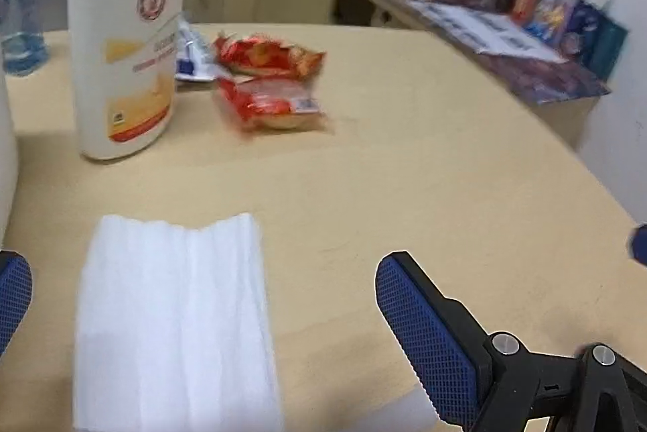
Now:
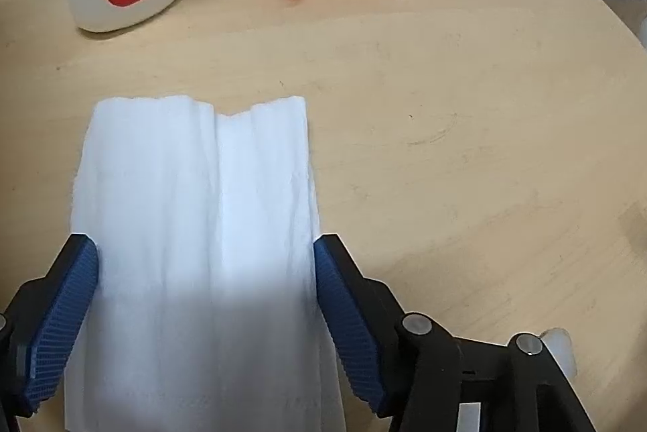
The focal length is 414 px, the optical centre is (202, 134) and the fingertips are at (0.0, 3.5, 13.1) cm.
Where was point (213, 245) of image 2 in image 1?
[183, 319]
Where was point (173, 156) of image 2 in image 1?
[154, 260]
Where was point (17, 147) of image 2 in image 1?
[40, 241]
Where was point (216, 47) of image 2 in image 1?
[185, 178]
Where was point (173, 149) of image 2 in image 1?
[153, 250]
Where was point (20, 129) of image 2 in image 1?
[41, 228]
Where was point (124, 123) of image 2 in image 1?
[119, 230]
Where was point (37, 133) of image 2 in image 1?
[53, 233]
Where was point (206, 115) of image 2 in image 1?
[177, 228]
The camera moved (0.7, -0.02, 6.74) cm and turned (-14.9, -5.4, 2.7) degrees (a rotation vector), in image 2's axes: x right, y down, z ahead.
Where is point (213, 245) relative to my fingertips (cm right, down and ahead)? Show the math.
In image 1: (183, 319)
Lens distortion: too large to triangulate
Depth ~ 11.7 cm
Right of the camera = (x - centre x) * depth / focal length = (213 - 202) * 11.7 / 414 = 0.3 cm
Down from the camera = (y - centre y) * depth / focal length = (245 - 134) * 11.7 / 414 = 3.1 cm
From the fingertips = (right, down, depth) - fingertips = (0.3, 3.1, 11.7) - (0.0, 3.5, 13.1) = (0.3, -0.4, -1.4) cm
Is that point where the fingertips would close? yes
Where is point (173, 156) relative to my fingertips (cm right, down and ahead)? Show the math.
In image 1: (154, 260)
Lens distortion: small
Corrected for the turn = (154, 260) rotated by (14.9, 5.4, -2.7) degrees = (198, 149)
Shift in x = 198 - 173 = 25 px
Pixels from centre = 198 - 202 = -4 px
Depth = (focal length * move right - pixels from centre * move ahead) / shift = (414 * 0.7 - (-4) * 6.74) / 25 = (289.8 - (-26.96)) / 25 = 316.76 / 25 = 12.7 cm
Right of the camera = (x - centre x) * depth / focal length = (173 - 202) * 12.7 / 414 = -0.9 cm
Down from the camera = (y - centre y) * depth / focal length = (156 - 134) * 12.7 / 414 = 0.7 cm
From the fingertips = (right, down, depth) - fingertips = (-0.9, 0.7, 12.7) - (0.0, 3.5, 13.1) = (-0.9, -2.8, -0.4) cm
Is that point where the fingertips would close? no
